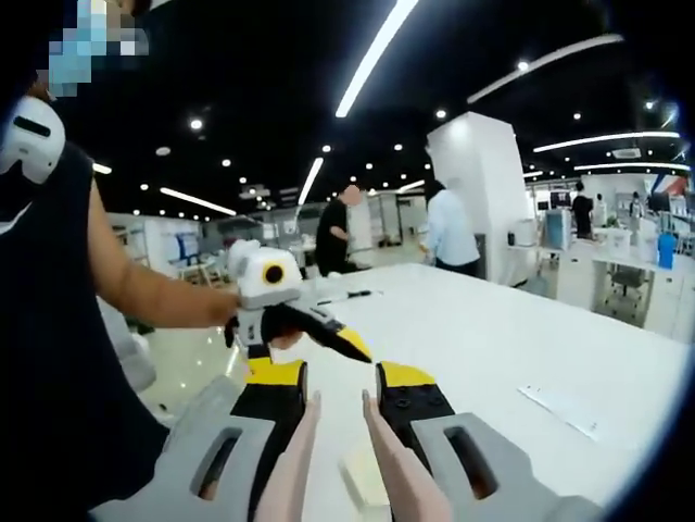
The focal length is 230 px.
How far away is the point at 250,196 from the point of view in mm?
5636

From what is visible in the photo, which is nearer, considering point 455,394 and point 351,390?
point 455,394

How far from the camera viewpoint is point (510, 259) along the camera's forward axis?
2452 mm

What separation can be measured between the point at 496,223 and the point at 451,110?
173.7 centimetres

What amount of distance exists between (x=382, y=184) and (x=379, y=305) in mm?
5396

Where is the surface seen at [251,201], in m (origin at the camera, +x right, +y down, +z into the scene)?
(-2.534, -1.672, 5.825)

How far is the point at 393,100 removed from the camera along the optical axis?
8.042ft

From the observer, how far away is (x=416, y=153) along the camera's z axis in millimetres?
4456

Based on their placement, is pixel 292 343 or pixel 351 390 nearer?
pixel 292 343

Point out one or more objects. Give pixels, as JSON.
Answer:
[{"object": "paper strip", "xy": [559, 408]}]

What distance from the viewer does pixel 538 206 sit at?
4618 millimetres

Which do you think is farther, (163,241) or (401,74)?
(163,241)

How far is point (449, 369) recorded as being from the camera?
0.552 meters

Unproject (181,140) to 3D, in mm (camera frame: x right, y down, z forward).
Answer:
(-2448, -1843, 2483)

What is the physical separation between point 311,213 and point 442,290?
5.034m

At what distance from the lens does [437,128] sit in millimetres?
3030

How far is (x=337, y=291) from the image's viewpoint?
143.8cm

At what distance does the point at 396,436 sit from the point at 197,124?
11.636 feet
